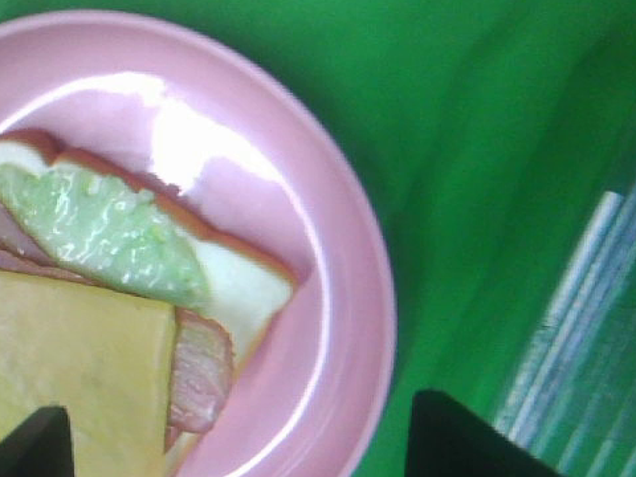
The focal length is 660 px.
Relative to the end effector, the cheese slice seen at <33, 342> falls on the left.
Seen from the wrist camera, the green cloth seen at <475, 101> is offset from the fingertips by eighty-nine millimetres right.
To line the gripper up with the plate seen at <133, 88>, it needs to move thirty-two millimetres left.
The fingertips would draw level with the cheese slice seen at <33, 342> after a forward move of one hundred fourteen millimetres.
